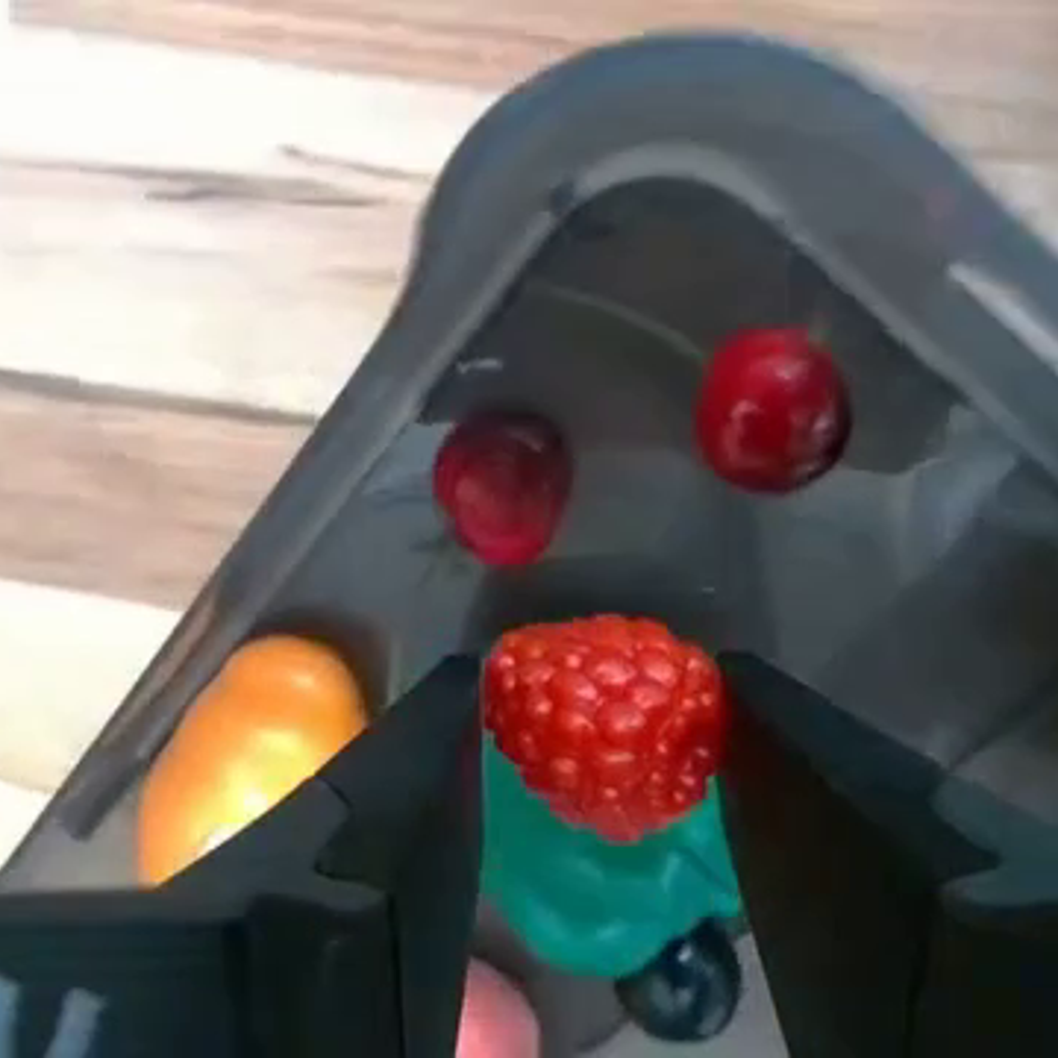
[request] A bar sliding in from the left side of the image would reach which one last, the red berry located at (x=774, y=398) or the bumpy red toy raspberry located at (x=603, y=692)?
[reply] the red berry
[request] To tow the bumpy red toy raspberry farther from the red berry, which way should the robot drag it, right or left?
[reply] left
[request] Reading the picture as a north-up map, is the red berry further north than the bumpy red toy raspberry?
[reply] yes
